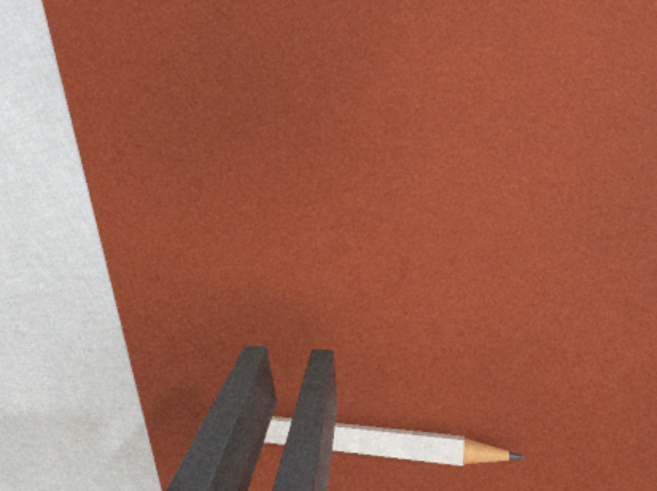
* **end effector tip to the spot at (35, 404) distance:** 187 mm
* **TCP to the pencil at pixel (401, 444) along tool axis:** 16 mm
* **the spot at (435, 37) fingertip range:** 95 mm
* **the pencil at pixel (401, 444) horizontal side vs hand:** right
